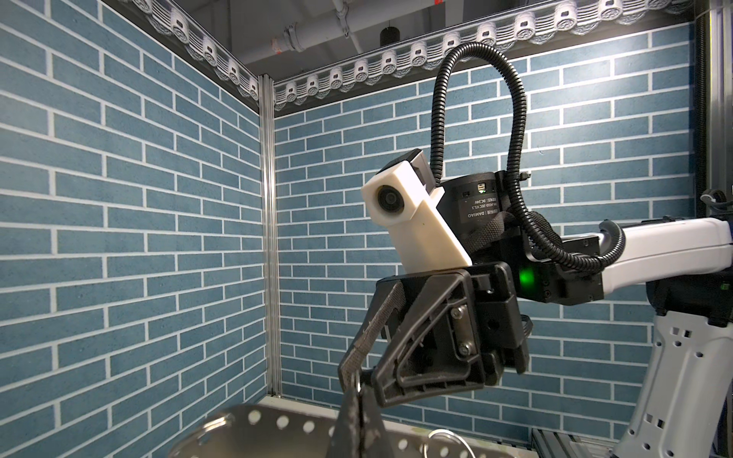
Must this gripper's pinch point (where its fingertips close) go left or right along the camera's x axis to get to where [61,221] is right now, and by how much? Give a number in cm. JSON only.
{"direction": "left", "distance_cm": 45.7}

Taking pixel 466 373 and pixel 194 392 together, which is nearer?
pixel 466 373

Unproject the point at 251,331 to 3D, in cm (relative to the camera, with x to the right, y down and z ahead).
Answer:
(-32.0, 22.9, 78.2)

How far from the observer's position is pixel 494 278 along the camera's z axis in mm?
149

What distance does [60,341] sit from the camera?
39.4 centimetres

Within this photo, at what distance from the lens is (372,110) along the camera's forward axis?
720 millimetres

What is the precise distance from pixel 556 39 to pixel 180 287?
98.8 cm

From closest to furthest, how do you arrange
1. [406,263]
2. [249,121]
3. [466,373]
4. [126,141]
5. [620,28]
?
[466,373]
[406,263]
[126,141]
[620,28]
[249,121]

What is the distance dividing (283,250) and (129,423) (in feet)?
1.660

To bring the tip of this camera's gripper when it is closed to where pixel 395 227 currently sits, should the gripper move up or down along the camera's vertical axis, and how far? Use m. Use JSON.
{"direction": "up", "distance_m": 0.064}

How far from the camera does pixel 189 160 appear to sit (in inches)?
23.40

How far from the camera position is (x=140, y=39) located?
1.648 ft

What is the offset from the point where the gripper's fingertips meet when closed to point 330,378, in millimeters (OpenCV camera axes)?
(-79, 319, 703)

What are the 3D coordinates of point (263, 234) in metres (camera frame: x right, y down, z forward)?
(-0.303, -0.047, 0.834)

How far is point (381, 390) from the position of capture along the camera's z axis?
0.117 meters

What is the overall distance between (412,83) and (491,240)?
2.046 feet

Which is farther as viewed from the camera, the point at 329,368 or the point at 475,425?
the point at 329,368

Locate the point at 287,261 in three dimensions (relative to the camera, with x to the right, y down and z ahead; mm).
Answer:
(-227, 35, 840)

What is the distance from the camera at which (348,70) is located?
740 millimetres

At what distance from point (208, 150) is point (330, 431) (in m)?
0.651

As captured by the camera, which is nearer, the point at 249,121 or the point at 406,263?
the point at 406,263

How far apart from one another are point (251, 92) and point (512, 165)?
835 mm

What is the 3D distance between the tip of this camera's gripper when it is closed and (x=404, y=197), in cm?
9.9

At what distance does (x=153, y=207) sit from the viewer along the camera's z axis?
0.523 m

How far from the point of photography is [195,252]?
1.997ft

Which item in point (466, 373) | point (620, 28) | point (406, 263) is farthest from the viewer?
point (620, 28)

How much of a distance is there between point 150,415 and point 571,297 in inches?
28.25
